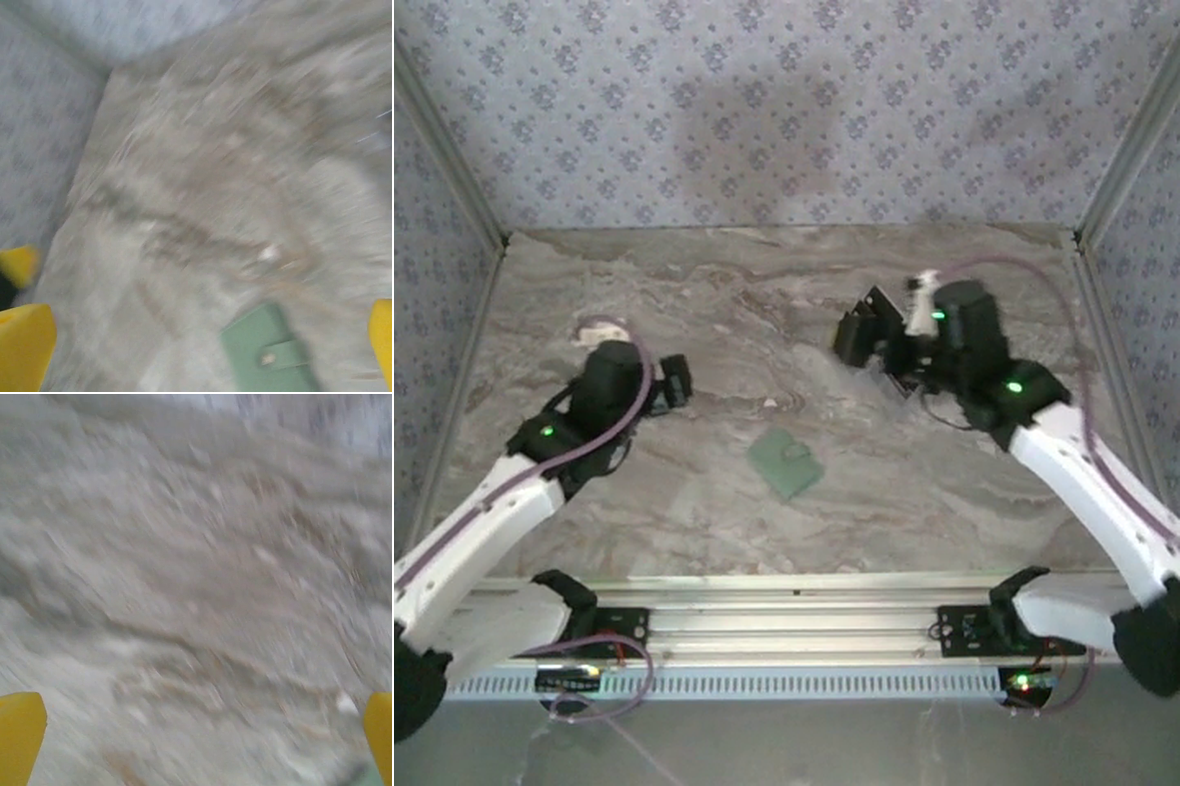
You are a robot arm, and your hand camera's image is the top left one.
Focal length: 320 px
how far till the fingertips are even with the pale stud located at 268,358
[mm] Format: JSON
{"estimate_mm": 158}

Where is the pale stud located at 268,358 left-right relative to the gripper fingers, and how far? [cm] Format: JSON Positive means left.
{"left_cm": -6.2}

